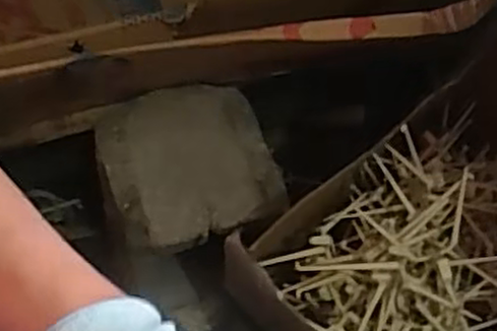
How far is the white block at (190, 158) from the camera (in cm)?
85.2
